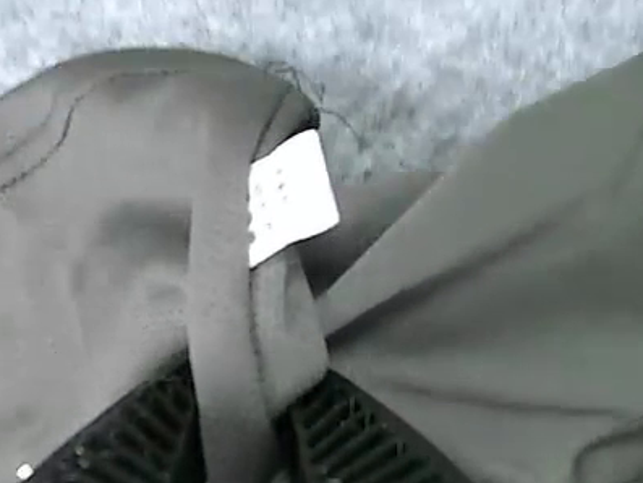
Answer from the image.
- pixel (68, 196) camera depth: 15.3 cm.
- camera depth of pixel (245, 59): 16.4 cm.
- distance pixel (68, 196) to pixel (78, 170): 0.6 cm.
- pixel (78, 170) range from camera: 15.2 cm.
- pixel (530, 10) depth value: 16.6 cm.
